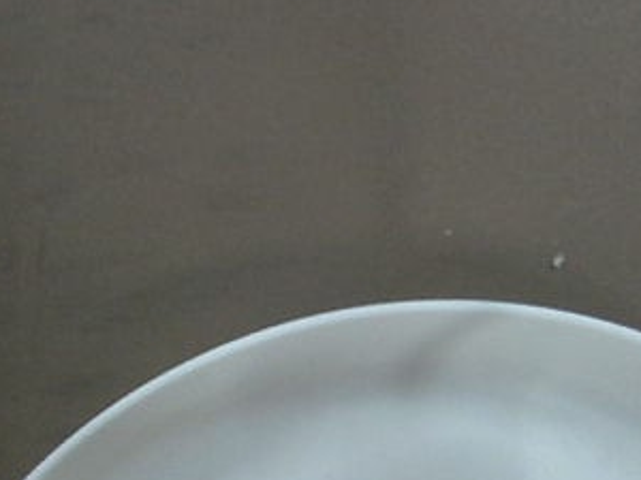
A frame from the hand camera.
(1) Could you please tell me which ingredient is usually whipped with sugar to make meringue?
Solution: Egg whites
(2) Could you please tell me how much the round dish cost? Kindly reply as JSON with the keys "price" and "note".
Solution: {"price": null, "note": "The price can't be told from the photo."}
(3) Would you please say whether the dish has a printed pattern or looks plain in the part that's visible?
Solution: The visible part looks plain, with no printed pattern.
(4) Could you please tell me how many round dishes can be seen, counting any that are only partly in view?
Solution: There is one, partly in view.
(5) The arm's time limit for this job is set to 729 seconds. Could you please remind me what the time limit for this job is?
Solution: 729 seconds
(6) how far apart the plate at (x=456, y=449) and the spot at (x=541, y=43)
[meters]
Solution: ~0.075 m.
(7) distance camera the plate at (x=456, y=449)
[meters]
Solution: ~0.165 m.
